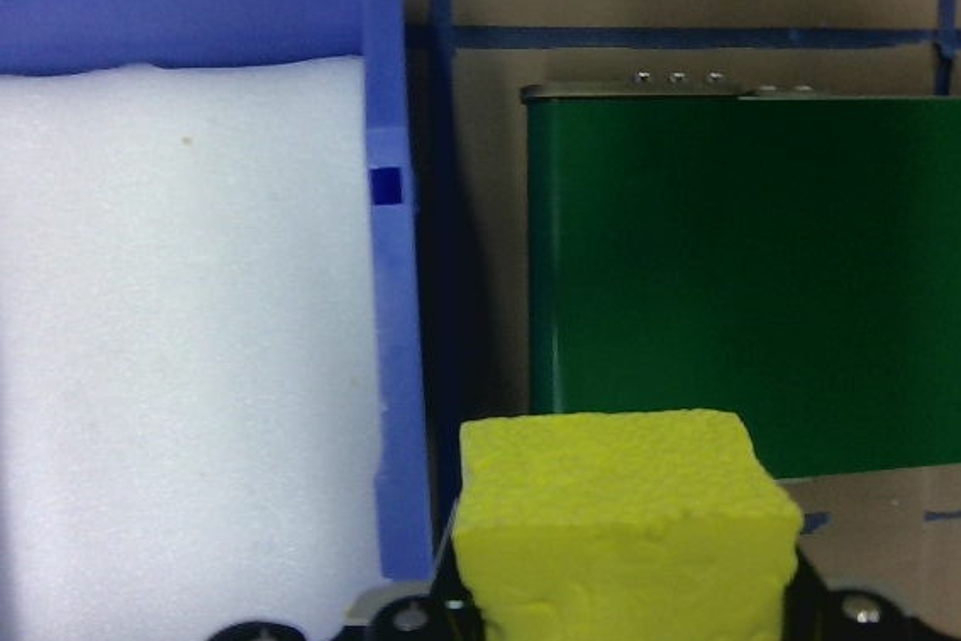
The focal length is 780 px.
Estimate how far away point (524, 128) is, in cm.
32.4
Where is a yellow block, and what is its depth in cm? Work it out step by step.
Pixel: (627, 529)
Opposite edges: (455, 536), (797, 536)
Span in the image = 797 − 455 = 342 px
Actual span ≈ 5.2 cm
Depth = focal length × actual span / span in the image = 780 × 5.2 / 342 = 11.9 cm
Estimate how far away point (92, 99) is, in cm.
27.7
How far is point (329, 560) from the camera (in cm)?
30.0
